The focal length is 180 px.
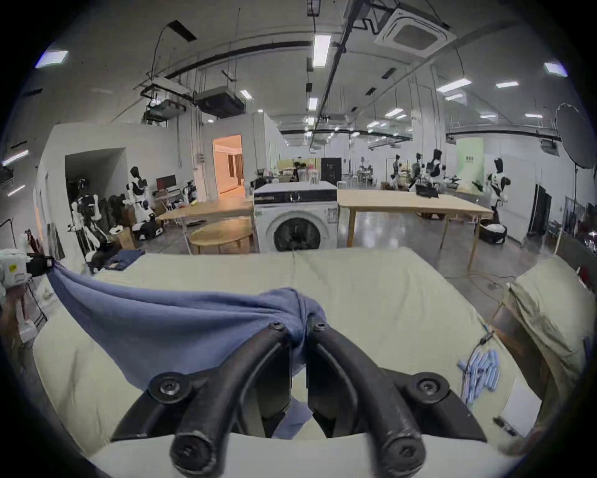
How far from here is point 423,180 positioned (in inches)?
153.77

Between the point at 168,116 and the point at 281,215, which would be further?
the point at 168,116

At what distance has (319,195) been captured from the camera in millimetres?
1157

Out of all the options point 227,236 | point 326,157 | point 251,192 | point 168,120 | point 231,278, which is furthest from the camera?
point 326,157

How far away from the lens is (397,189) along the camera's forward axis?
5.14 meters

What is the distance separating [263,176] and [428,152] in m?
5.53

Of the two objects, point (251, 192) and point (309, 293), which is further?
point (251, 192)

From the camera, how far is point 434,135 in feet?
13.46

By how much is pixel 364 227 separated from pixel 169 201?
15.024 feet

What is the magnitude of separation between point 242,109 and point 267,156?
1963 millimetres

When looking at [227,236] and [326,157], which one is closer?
[227,236]

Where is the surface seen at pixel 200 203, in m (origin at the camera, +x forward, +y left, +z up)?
(1.692, 1.052, 0.384)

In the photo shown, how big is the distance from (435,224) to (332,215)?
10.192 feet

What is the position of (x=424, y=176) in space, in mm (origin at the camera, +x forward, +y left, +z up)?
(3813, -3402, 1692)

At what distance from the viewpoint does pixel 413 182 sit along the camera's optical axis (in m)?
4.17

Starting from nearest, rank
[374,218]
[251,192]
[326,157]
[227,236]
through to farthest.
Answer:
1. [227,236]
2. [251,192]
3. [374,218]
4. [326,157]

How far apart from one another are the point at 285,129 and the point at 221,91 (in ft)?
13.13

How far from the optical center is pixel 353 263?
2.499ft

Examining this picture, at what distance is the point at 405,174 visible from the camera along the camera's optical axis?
17.351 feet

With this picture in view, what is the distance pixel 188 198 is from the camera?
10.378 ft

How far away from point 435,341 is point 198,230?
2.12 metres

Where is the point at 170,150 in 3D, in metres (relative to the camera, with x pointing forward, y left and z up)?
(4.356, 4.227, 2.915)

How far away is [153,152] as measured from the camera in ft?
12.12
